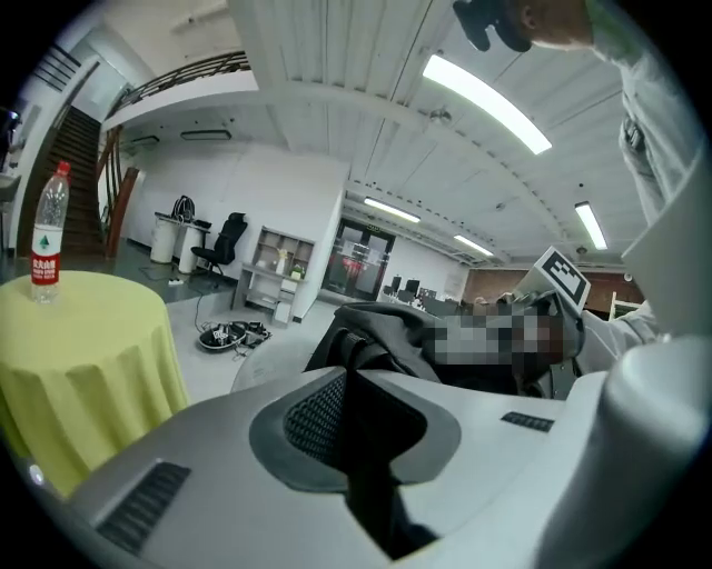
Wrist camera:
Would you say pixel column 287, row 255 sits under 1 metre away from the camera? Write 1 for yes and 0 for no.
0

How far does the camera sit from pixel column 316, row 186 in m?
2.45 metres.

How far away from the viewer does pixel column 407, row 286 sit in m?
3.71 metres.

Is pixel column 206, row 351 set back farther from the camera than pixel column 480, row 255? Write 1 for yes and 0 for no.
0

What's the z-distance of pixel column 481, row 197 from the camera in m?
2.22 metres.

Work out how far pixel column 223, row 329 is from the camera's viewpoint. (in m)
1.37 metres.

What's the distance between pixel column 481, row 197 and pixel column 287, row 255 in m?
3.31 metres.

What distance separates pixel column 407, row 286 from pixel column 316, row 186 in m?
2.76 metres.

